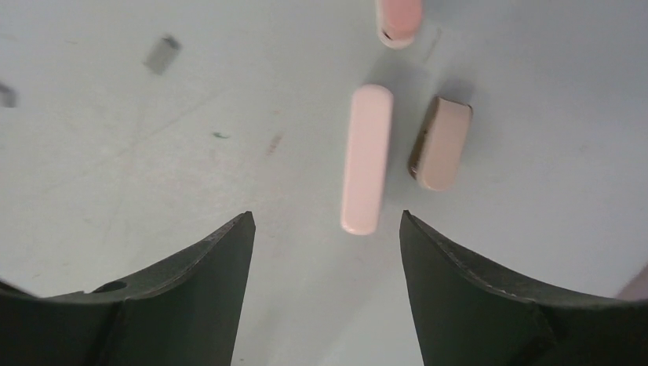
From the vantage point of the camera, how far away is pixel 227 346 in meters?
0.11

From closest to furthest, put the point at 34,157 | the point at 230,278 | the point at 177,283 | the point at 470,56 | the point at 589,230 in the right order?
the point at 177,283 < the point at 230,278 < the point at 470,56 < the point at 589,230 < the point at 34,157

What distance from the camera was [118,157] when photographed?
29.8cm

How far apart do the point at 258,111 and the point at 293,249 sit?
0.407 ft

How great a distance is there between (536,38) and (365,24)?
12.2cm

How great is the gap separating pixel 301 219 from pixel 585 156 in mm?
230

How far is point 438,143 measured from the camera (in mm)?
226

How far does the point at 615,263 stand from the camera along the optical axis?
0.28 m

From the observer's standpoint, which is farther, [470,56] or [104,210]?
[104,210]

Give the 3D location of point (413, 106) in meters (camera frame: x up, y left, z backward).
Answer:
(0.058, -0.069, -0.257)

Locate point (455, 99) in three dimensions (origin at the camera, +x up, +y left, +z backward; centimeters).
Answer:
(6.3, -9.9, -25.2)

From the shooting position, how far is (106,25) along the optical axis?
0.871ft

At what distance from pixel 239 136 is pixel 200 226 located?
0.09 m

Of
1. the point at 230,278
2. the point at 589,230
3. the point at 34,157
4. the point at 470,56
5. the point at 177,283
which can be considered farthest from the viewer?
the point at 34,157

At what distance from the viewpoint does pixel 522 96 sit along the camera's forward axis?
0.806 feet

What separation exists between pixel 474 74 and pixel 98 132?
31.1cm

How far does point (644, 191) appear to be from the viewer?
0.838 ft

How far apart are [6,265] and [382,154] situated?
39.6cm

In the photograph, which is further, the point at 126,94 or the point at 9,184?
the point at 9,184

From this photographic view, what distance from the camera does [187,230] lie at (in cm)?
31.2

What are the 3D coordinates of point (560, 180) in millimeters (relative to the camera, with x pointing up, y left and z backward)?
(2, -186, -260)

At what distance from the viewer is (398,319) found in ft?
1.03

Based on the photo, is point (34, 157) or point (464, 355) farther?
point (34, 157)
